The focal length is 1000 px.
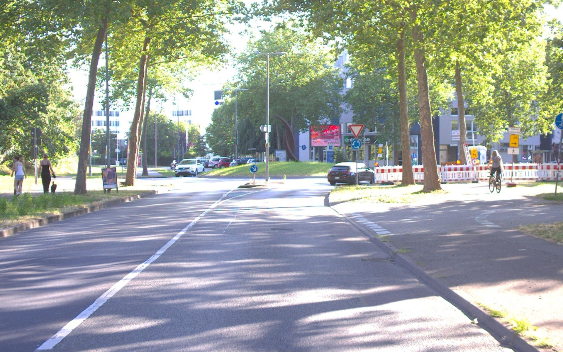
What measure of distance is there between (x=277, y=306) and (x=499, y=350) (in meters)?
2.78

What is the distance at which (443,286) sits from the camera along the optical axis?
12496 millimetres

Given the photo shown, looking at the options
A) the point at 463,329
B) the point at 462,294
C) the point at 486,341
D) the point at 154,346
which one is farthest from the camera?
the point at 462,294

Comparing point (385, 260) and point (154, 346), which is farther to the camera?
point (385, 260)

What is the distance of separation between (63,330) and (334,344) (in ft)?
7.72

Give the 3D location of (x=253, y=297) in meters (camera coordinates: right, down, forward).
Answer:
(-0.29, 1.36, 11.00)

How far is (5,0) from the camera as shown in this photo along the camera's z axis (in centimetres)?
3782

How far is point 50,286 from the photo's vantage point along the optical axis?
39.1ft

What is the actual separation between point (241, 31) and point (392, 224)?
31614mm

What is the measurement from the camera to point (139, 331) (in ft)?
28.7

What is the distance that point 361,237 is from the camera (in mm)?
19990

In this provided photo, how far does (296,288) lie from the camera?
470 inches

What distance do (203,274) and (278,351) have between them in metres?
5.32

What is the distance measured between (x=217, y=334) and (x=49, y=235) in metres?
12.1

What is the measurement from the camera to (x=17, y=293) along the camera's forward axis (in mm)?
11395

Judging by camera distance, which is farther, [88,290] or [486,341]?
[88,290]

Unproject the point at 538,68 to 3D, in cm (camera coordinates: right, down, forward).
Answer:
(1583, -630, 6151)

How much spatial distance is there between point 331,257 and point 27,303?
6620mm

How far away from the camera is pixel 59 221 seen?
24.8m

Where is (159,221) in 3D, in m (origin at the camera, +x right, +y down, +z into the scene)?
(-2.85, 1.17, 23.80)

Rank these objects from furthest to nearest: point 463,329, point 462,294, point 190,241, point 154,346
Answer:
point 190,241 → point 462,294 → point 463,329 → point 154,346

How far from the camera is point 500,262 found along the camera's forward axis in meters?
14.5
